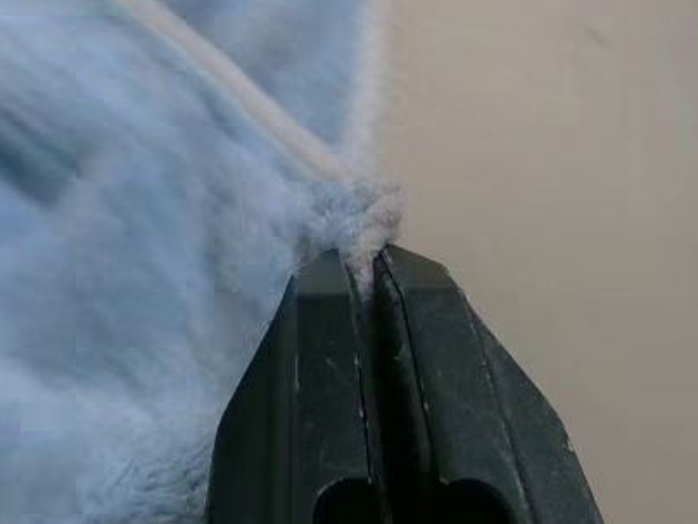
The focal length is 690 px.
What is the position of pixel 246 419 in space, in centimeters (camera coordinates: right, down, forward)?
(-1.0, 1.5, 6.6)

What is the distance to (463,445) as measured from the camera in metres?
0.064

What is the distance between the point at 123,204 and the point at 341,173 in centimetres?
4.0

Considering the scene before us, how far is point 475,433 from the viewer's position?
0.213 feet

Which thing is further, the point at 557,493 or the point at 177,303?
the point at 177,303

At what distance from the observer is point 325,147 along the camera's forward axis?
0.121 meters

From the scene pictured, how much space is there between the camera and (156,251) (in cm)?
11.4

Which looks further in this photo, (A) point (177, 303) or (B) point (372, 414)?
(A) point (177, 303)

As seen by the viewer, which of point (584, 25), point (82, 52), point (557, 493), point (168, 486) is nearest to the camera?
point (557, 493)

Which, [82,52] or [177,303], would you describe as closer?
[177,303]

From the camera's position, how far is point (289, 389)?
0.067 m

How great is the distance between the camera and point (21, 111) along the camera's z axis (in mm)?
136

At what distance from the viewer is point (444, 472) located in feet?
0.202

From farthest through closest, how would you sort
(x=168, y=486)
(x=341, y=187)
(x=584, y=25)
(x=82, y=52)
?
(x=584, y=25)
(x=82, y=52)
(x=341, y=187)
(x=168, y=486)

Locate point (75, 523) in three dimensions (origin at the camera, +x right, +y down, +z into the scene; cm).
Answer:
(-3.4, 3.2, 8.3)

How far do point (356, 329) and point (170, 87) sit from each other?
8.0 centimetres

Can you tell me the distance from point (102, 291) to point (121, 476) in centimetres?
3.8

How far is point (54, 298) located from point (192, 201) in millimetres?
29

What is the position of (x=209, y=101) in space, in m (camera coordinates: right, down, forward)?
(-0.027, -0.031, 0.128)

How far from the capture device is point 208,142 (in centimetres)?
12.2

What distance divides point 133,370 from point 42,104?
0.220 ft

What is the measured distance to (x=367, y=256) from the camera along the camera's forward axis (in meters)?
0.090
